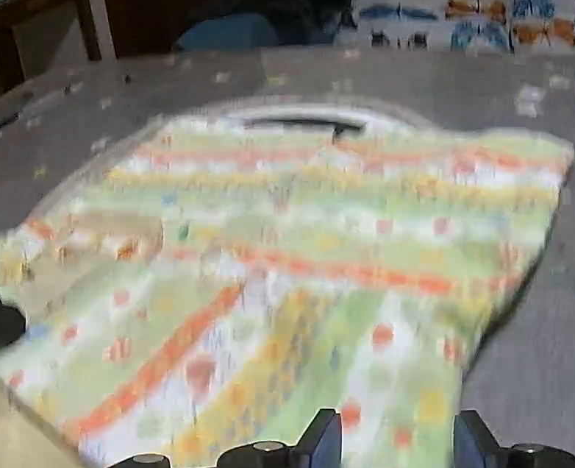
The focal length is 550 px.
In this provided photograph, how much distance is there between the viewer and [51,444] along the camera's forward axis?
191mm

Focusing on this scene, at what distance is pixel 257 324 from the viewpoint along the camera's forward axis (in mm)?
231

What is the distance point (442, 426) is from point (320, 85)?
41.1cm

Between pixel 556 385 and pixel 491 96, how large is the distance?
1.068 feet

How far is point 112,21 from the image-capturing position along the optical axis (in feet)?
8.618

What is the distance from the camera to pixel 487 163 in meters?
0.323

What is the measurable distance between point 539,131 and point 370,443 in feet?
0.987

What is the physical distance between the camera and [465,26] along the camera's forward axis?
1.685m

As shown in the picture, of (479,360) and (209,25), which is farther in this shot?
(209,25)

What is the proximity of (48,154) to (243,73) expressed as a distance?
0.229m

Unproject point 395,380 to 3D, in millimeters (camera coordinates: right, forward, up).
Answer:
(38, 189, -53)

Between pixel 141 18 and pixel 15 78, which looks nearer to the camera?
pixel 141 18

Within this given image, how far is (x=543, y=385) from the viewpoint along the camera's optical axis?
18.8 cm

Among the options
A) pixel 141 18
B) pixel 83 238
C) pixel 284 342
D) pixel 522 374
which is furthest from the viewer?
pixel 141 18

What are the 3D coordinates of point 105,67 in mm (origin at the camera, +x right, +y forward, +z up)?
(-283, 776, 253)

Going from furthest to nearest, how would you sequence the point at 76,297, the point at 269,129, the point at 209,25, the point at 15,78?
the point at 15,78 → the point at 209,25 → the point at 269,129 → the point at 76,297

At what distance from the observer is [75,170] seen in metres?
0.451

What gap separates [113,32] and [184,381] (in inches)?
111.71

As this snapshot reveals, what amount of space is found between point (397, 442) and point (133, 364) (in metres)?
0.112

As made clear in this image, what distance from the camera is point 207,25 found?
1.570 m

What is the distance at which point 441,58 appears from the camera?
0.555 m

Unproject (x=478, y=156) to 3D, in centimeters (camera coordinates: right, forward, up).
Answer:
(11.9, 33.1, 5.1)

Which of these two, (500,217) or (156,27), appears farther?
(156,27)
